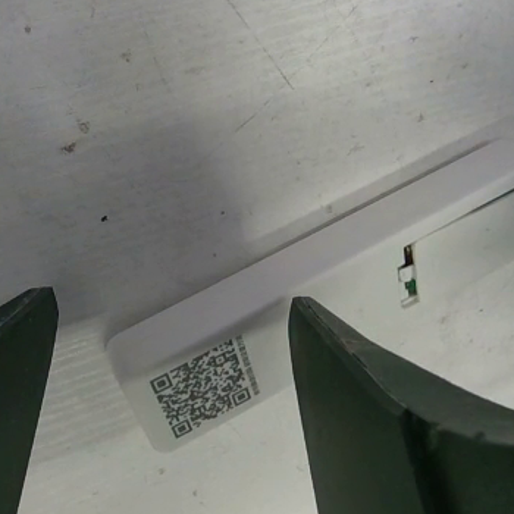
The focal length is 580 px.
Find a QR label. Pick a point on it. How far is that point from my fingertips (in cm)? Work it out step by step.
Where the fingertips would meet: at (169, 306), depth: about 14.9 cm
QR label: at (213, 384), depth: about 16.3 cm
Forward = object depth - fingertip depth = 16.3 - 14.9 = 1.4 cm
Right of the fingertips: about 1.2 cm
Down from the fingertips: about 2.4 cm
Distance = sqrt(forward^2 + right^2 + down^2) = sqrt(1.4^2 + 1.2^2 + 2.4^2) = 3.0 cm
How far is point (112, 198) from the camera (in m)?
0.150
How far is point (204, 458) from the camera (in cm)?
20.9
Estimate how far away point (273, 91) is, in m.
0.154
